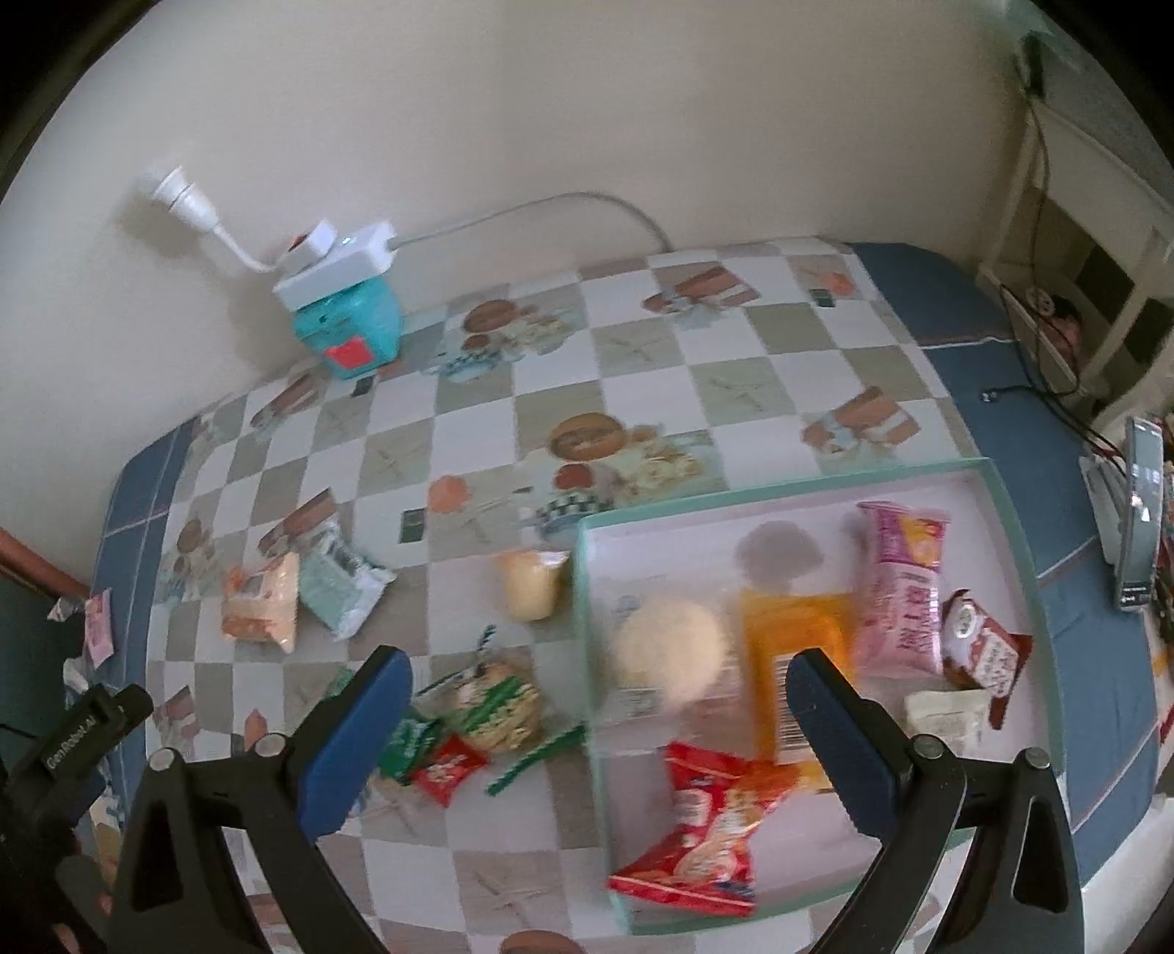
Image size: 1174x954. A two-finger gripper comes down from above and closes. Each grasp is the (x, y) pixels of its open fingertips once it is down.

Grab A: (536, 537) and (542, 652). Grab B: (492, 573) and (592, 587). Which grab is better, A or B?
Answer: A

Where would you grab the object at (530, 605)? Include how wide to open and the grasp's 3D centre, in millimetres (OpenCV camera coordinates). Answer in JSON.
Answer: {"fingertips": [[531, 543], [550, 642]], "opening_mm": 61, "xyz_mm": [-31, 42, 255]}

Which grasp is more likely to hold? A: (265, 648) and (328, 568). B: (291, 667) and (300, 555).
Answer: B

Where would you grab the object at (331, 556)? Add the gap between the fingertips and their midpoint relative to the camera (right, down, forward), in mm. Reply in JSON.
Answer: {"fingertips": [[275, 656], [303, 553]], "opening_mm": 82, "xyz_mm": [-225, 64, 272]}

